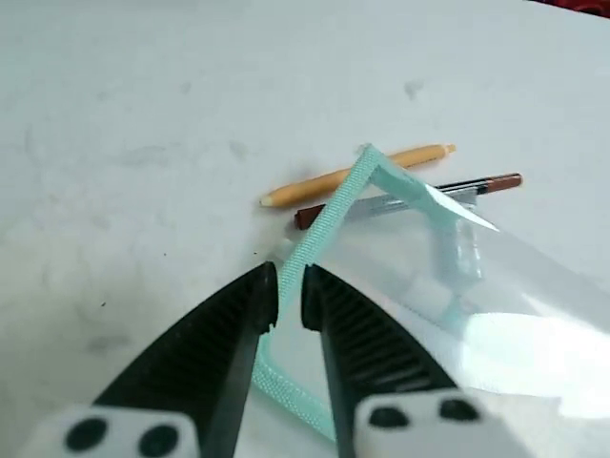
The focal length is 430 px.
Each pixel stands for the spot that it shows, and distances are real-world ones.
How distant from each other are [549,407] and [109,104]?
1.054 feet

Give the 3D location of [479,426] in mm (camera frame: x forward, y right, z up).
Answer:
(77, 29, -35)

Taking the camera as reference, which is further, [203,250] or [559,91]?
[559,91]

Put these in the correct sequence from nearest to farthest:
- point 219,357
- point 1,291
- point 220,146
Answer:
point 219,357 < point 1,291 < point 220,146

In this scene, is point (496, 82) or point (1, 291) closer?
point (1, 291)

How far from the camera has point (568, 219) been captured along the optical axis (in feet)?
1.031

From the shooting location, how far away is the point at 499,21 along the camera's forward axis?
0.352 meters

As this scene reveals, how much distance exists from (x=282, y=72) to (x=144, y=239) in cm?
16.8

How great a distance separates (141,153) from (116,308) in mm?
101

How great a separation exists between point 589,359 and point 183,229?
0.253m

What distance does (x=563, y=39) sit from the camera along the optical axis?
14.20 inches

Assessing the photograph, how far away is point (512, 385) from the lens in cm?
23.7

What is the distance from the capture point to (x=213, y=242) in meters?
0.248

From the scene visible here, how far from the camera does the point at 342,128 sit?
1.015ft

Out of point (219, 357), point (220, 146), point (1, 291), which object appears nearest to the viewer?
point (219, 357)

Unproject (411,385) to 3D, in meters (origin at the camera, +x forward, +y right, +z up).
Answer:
(0.089, 0.020, -0.032)

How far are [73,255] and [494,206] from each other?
26.5cm

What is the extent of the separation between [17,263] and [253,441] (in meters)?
0.145

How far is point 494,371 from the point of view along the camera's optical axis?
23.7 cm

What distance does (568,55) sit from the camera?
36.3 cm

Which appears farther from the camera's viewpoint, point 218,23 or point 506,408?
point 218,23

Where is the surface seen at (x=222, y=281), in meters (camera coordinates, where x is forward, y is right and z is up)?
(0.237, -0.051, -0.028)

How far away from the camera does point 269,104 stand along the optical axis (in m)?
0.312
